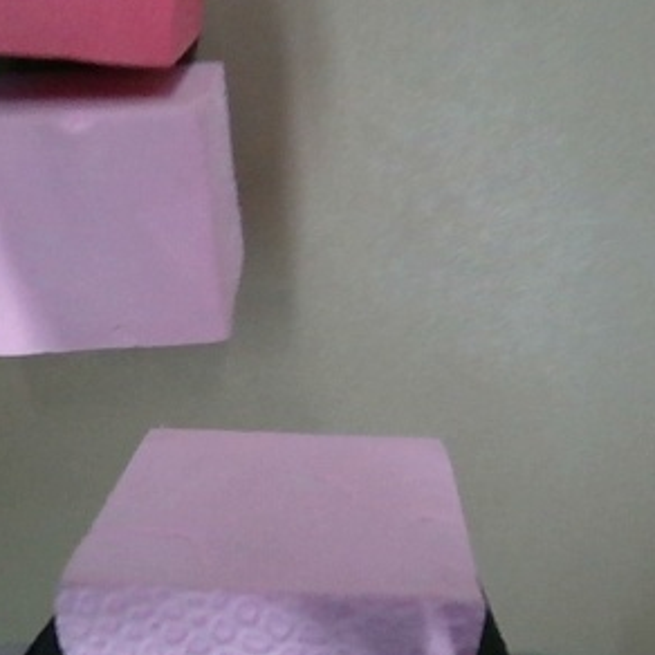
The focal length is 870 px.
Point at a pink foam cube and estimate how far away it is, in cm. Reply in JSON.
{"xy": [274, 613], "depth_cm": 12.1}
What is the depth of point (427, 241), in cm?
27.1
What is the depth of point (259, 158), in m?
0.257
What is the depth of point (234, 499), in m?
0.146
